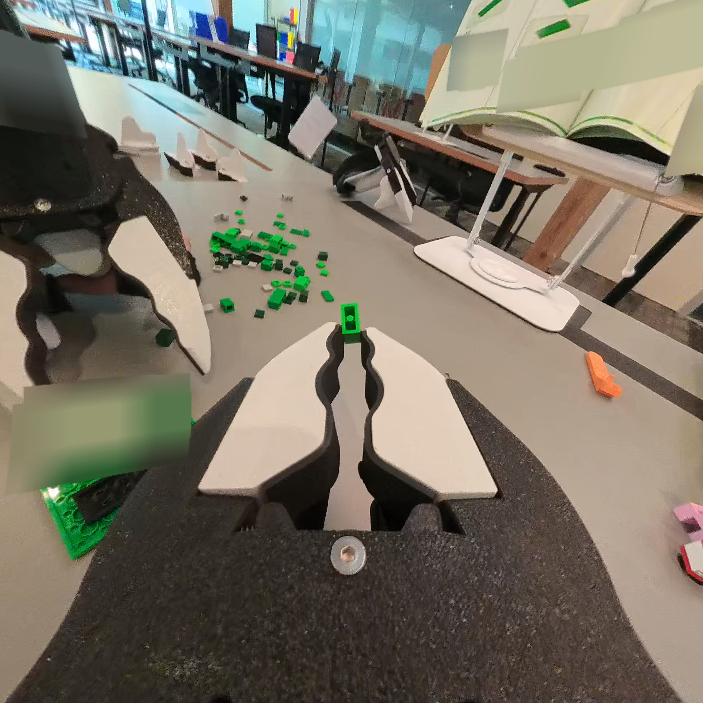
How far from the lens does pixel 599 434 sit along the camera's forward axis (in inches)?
9.75

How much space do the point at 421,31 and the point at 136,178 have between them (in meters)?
5.28

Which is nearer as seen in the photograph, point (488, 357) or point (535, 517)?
point (535, 517)

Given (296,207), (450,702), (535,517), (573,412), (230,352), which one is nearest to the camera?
(450,702)

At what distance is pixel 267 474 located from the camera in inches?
2.58

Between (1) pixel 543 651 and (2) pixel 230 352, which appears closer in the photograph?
(1) pixel 543 651

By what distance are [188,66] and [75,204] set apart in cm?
487.9

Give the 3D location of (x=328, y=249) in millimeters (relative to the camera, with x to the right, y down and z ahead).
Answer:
(-29, -132, 385)

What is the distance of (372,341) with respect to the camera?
0.373ft

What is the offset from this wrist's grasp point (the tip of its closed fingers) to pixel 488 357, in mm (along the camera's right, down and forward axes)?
(136, 16, 150)

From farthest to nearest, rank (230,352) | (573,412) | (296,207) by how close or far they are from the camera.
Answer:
(296,207)
(573,412)
(230,352)

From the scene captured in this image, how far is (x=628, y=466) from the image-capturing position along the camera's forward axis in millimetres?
229

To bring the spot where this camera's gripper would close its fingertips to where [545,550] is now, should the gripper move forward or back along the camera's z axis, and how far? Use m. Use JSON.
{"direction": "back", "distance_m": 0.089}

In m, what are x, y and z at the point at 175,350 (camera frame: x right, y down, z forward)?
(-0.126, 0.000, 0.211)

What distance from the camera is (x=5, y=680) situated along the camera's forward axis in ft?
0.32

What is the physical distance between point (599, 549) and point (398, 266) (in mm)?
332

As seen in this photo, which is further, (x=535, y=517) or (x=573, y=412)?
(x=573, y=412)

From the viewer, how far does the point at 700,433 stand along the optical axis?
0.28m

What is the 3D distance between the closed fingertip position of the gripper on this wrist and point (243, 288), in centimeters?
18.2

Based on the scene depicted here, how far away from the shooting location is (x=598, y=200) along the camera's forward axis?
74.24 inches

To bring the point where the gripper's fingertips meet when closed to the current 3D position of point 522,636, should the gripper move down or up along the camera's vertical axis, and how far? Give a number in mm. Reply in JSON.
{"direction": "down", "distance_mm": 50}

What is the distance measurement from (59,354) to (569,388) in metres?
0.41

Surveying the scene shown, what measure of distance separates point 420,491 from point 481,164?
179.5 centimetres

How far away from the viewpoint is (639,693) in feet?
0.13

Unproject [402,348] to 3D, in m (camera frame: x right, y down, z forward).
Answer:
(0.019, -0.001, 0.110)

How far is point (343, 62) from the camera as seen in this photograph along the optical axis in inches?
172.35

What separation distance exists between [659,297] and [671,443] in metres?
3.73
